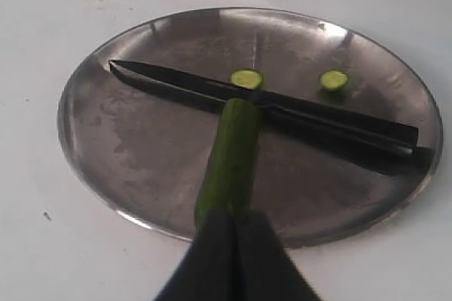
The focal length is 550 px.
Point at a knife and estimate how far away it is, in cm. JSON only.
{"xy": [298, 117], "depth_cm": 37.9}
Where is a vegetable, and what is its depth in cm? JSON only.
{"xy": [227, 183], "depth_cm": 30.7}
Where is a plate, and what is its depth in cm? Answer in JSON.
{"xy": [137, 147], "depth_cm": 36.0}
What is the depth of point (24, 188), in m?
0.333
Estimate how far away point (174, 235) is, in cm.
29.1
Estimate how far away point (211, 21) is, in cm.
47.9
